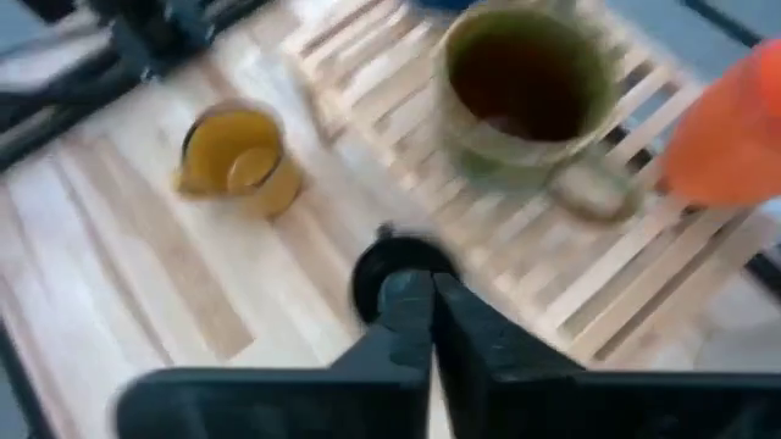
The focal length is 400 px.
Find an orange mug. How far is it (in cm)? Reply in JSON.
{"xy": [723, 153], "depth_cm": 24.1}
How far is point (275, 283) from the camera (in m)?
0.47
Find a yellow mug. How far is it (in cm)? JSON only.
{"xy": [237, 165], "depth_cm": 50.5}
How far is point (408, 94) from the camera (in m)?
0.35
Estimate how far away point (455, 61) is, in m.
0.27
